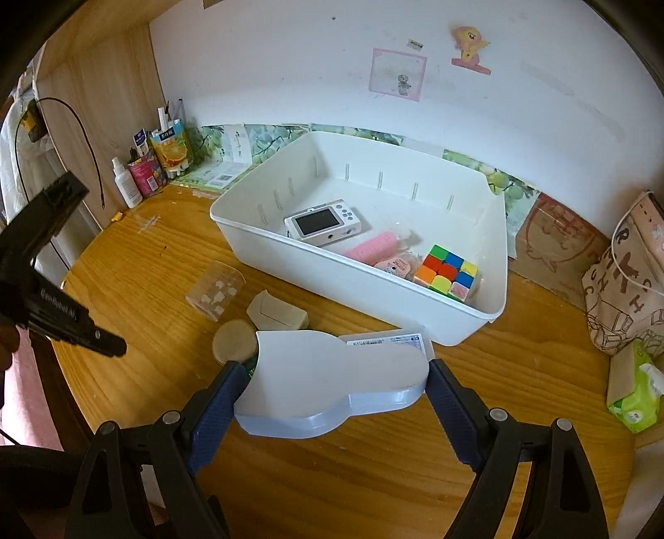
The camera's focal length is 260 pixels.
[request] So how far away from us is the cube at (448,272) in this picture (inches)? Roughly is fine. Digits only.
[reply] 9
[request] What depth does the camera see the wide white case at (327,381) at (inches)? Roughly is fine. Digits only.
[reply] 4
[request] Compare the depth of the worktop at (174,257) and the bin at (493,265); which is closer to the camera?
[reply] bin
